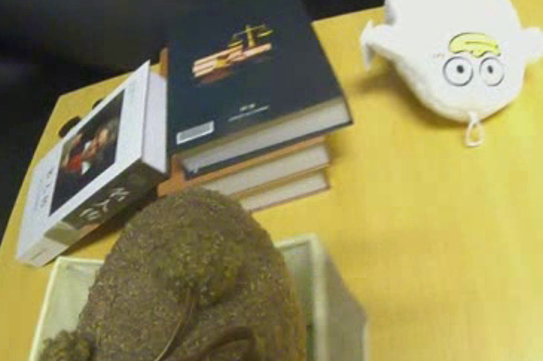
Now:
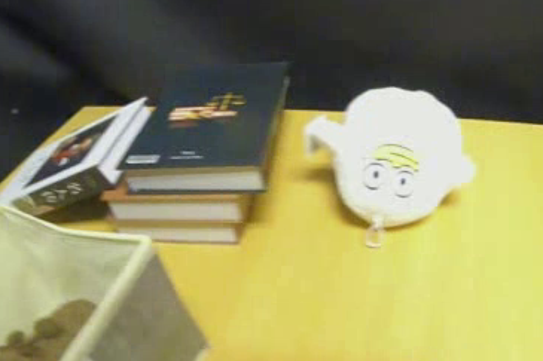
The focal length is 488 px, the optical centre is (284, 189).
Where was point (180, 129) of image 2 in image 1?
[216, 84]
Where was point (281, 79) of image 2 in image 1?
out of view
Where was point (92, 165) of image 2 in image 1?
[133, 160]
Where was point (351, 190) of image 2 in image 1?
[437, 93]
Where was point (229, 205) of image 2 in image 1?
[315, 150]
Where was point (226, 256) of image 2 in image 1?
[324, 205]
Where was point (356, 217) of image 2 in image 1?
[447, 120]
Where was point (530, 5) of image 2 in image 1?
out of view
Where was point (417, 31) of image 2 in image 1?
out of view
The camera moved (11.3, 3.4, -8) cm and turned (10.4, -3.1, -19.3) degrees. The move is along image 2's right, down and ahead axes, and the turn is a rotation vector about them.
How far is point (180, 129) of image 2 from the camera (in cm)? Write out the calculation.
Same point in image 1: (216, 84)
Lens distortion: too large to triangulate
Estimated depth ≈ 55.2 cm
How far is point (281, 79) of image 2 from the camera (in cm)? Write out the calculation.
Same point in image 1: out of view, so can't triangulate
Estimated depth ≈ 64.4 cm
